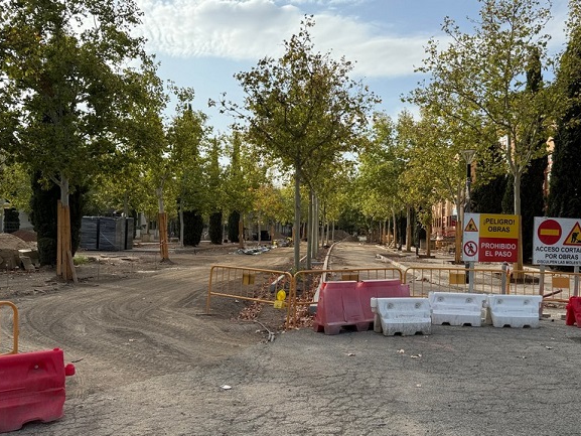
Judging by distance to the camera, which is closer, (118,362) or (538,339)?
(118,362)

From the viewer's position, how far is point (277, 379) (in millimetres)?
6725

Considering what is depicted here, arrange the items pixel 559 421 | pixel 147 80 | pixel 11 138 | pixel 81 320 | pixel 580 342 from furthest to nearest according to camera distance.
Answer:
pixel 147 80 > pixel 11 138 > pixel 81 320 > pixel 580 342 > pixel 559 421

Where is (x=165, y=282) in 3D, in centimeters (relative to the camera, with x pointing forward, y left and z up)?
(1908, 416, -216)

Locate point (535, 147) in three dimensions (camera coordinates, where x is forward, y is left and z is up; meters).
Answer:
(20.91, -9.33, 2.69)

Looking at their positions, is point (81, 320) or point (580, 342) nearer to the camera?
point (580, 342)

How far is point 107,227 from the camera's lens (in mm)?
40765

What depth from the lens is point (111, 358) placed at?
25.9 ft

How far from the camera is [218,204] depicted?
48145 mm

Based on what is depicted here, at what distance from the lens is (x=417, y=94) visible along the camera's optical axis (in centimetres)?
1993

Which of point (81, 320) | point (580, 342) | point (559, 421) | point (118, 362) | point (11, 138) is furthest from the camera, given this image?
point (11, 138)

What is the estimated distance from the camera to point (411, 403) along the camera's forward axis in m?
5.65

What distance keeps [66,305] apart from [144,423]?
28.8 feet

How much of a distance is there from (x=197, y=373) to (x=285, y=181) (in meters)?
30.4

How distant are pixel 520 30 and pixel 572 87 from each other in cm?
475

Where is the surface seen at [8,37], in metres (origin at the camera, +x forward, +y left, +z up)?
(10.67, 5.17, 3.31)

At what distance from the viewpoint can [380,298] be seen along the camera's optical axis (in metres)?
9.96

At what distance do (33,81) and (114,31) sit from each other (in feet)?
10.0

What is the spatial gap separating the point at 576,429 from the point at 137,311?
9.47 metres

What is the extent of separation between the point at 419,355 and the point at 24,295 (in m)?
11.2

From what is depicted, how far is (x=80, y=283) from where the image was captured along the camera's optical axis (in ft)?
60.3

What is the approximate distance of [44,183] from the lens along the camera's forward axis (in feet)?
67.6

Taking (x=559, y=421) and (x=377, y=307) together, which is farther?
(x=377, y=307)
